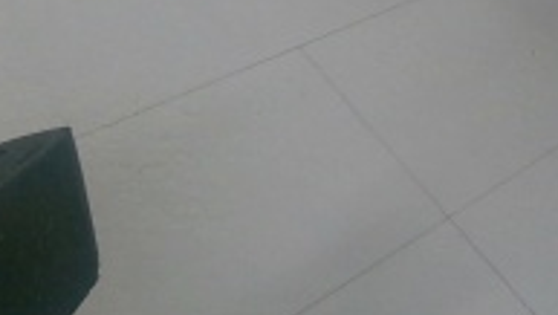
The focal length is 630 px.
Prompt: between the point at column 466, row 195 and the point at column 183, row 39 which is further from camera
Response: point at column 183, row 39

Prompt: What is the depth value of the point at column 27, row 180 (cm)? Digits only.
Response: 7.7

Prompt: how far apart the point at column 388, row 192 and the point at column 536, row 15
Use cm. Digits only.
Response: 12.5

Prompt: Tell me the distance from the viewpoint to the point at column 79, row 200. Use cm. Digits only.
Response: 8.4

